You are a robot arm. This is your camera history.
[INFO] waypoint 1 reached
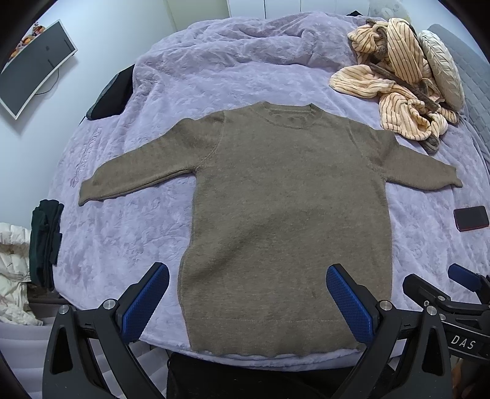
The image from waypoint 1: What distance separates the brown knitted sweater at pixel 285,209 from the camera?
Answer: Roughly 341 mm from the viewpoint.
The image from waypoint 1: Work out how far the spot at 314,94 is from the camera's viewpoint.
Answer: 474 mm or so.
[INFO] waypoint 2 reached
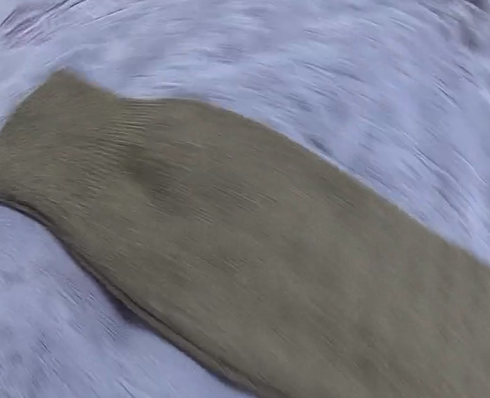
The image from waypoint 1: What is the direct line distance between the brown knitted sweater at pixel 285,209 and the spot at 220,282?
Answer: It comes to 172 mm.
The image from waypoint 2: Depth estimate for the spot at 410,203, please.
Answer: About 270 mm from the camera.
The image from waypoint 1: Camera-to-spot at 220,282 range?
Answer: It's 299 mm away.
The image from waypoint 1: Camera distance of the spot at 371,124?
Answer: Approximately 417 mm.
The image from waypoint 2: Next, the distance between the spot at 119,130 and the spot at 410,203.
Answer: My estimate is 207 mm.
